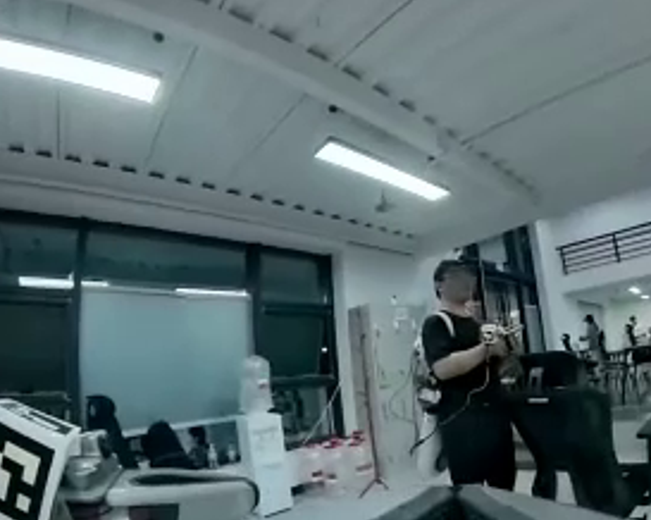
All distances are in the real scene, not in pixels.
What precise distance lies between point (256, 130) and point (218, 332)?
1961mm

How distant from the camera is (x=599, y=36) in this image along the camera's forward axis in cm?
156.7

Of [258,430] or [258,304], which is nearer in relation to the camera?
[258,430]

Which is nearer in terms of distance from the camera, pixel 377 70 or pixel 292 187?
pixel 377 70

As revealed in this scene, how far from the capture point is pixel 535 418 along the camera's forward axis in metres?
1.187

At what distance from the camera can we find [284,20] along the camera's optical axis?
1.897 meters

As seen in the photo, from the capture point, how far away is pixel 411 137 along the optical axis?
2.502 meters

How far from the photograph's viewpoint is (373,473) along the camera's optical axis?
2.990 meters

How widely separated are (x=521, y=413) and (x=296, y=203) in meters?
3.222

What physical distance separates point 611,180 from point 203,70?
3.584 meters

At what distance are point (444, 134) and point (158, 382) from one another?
3252 millimetres

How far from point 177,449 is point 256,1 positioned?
2.997 meters

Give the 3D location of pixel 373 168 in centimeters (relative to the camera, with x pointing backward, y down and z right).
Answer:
(-256.8, -65.2, 31.4)

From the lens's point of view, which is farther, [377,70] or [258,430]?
[258,430]

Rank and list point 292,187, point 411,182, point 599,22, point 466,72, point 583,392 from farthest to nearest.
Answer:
1. point 292,187
2. point 411,182
3. point 466,72
4. point 599,22
5. point 583,392

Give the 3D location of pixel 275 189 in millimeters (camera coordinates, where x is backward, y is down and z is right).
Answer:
(-3726, -685, -499)

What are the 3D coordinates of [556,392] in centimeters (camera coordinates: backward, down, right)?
(-107.6, 49.0, 82.8)

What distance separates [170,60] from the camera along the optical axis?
2.180m

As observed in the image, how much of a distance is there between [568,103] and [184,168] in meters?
3.172

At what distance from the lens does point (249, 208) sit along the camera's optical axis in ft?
12.803

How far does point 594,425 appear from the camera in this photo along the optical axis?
3.161ft

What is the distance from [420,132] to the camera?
2512mm

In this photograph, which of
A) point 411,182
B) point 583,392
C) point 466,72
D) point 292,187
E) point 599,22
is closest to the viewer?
point 583,392
